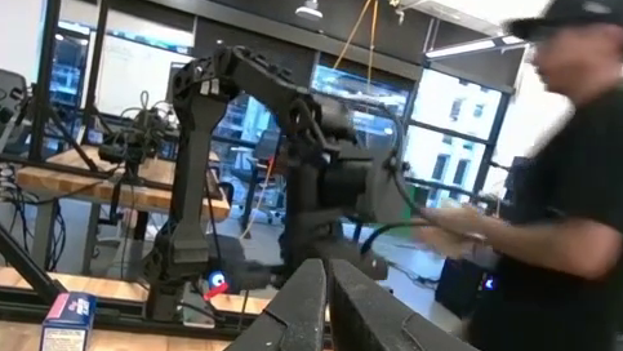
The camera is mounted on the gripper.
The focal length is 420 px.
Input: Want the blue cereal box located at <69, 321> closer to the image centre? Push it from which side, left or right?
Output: left
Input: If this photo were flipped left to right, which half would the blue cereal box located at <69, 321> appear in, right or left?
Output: right
